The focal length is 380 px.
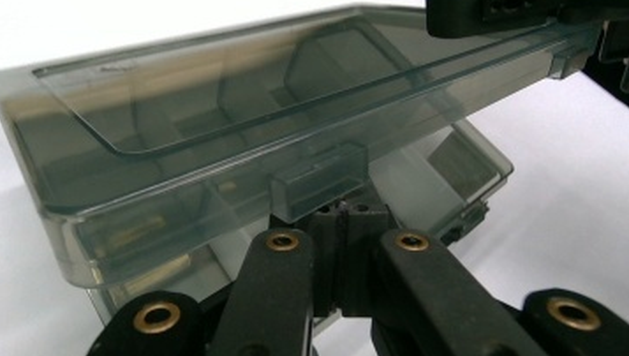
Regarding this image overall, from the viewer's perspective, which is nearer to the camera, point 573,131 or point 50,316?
point 50,316

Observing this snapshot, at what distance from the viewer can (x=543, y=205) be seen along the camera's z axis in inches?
10.35

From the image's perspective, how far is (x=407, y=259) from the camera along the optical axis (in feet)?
0.229

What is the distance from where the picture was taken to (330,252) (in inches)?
3.30

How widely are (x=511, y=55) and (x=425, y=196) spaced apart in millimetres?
78

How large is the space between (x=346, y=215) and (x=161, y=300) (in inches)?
1.62

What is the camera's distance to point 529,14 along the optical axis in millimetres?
137

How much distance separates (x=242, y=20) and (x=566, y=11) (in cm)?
20.3

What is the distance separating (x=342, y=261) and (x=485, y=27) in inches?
3.91

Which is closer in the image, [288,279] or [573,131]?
[288,279]

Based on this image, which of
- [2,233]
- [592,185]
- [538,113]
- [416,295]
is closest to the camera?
[416,295]

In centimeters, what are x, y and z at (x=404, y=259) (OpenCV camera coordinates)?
(1.6, 1.5, 7.0)

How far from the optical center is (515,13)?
136 mm

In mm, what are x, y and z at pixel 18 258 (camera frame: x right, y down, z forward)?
(-116, 31, 144)

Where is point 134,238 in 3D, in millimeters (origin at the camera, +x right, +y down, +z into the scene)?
(-34, 12, 71)

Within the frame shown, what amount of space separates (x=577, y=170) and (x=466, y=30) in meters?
0.227

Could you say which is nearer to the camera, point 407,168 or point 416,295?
point 416,295

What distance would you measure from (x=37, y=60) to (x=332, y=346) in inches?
8.27

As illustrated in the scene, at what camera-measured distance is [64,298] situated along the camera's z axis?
0.141 m

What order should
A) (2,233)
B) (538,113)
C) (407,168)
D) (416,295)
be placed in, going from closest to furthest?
(416,295), (2,233), (407,168), (538,113)

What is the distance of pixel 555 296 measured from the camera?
6.3 centimetres

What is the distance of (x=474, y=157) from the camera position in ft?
0.695

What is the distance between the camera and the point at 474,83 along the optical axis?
113 mm
